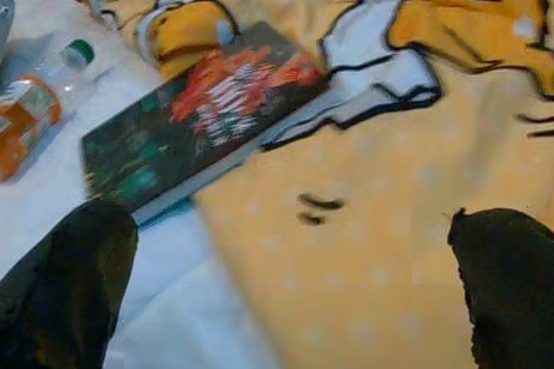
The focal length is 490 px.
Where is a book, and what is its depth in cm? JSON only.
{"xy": [199, 125], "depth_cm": 36.3}
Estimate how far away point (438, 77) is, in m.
0.288
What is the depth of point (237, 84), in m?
0.375
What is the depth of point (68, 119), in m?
0.475
